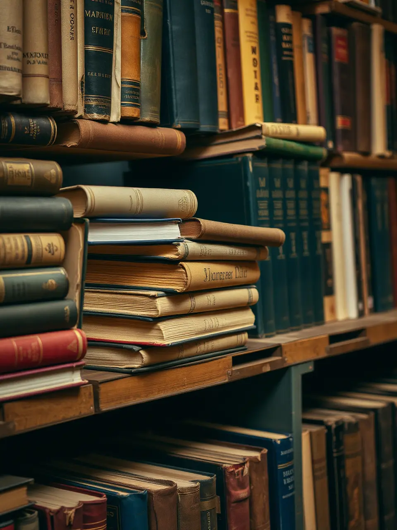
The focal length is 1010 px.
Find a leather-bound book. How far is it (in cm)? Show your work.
Location: (361, 83)
Endpoints: (359, 22), (364, 152)
Size in pixels = √((364 - 359)² + (152 - 22)²) = 130 px
Actual size ≈ 23.0 cm
Distance from the camera = focal length · actual size / size in pixels = 1010 · 23.0 / 130 = 178.7 cm
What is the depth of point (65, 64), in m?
1.207
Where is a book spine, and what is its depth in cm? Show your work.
Location: (280, 251)
Endpoints: (275, 158), (281, 331)
Size in pixels = √((281 - 275)² + (331 - 158)²) = 173 px
Actual size ≈ 26.4 cm
Distance from the camera = focal length · actual size / size in pixels = 1010 · 26.4 / 173 = 154.1 cm
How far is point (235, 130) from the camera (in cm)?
147.8
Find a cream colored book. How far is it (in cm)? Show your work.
Location: (185, 251)
Endpoints: (88, 249), (268, 252)
Size in pixels = √((268 - 88)² + (252 - 249)²) = 180 px
Actual size ≈ 22.4 cm
Distance from the camera = focal length · actual size / size in pixels = 1010 · 22.4 / 180 = 125.7 cm
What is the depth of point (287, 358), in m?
1.463
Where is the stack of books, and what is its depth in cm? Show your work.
Location: (164, 276)
Endpoints: (60, 195), (253, 319)
Size in pixels = √((253 - 60)² + (319 - 195)²) = 229 px
Actual size ≈ 28.7 cm
Distance from the camera = focal length · actual size / size in pixels = 1010 · 28.7 / 229 = 126.6 cm
